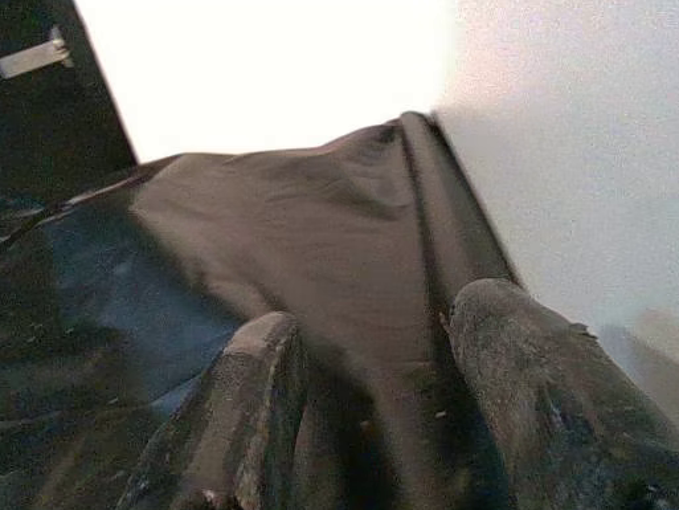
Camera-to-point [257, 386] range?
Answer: 7.2 centimetres
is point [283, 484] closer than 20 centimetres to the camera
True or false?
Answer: true
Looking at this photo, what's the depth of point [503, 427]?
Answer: 7.9 centimetres
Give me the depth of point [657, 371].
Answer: 10.7 centimetres
